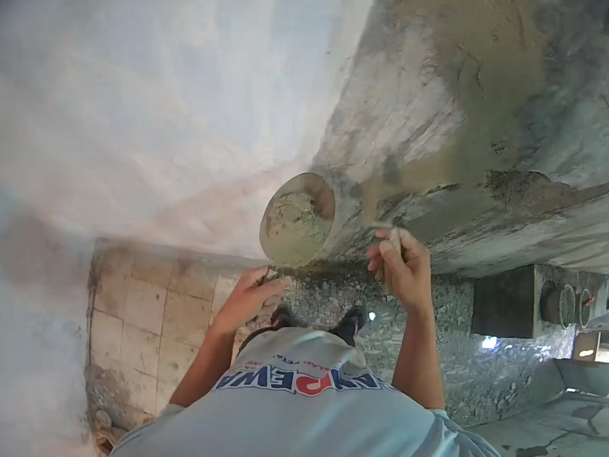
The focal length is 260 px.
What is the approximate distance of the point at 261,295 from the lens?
40.3cm

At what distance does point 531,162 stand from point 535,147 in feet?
0.169

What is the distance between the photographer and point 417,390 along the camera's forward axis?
351 millimetres

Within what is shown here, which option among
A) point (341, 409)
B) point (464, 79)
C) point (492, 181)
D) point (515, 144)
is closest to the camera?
point (341, 409)

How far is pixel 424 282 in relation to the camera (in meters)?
0.379

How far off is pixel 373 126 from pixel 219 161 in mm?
301

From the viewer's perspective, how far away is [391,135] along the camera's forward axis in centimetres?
37.1

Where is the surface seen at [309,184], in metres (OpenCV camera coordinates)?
(0.008, -0.076, 0.447)

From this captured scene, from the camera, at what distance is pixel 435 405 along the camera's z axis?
0.338 meters

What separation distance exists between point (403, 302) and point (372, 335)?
1193 millimetres

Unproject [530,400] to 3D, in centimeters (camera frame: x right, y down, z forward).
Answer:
(213.1, 157.7, 132.3)

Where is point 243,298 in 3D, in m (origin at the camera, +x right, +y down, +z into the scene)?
(-0.099, 0.111, 0.402)

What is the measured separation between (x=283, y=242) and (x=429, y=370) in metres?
0.328

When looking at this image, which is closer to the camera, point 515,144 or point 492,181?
point 515,144

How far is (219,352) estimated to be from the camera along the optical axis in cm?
39.3

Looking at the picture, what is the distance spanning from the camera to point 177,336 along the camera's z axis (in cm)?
137.0

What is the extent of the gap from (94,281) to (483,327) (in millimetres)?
2598

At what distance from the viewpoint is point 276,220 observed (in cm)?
39.9

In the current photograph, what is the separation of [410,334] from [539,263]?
130.5cm

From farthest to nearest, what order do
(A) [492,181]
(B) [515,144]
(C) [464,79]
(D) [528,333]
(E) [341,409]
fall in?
(D) [528,333]
(A) [492,181]
(B) [515,144]
(C) [464,79]
(E) [341,409]

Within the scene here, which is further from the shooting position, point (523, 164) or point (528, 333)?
point (528, 333)

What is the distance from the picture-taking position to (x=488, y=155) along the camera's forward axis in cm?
36.0

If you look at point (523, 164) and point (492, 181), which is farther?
point (492, 181)
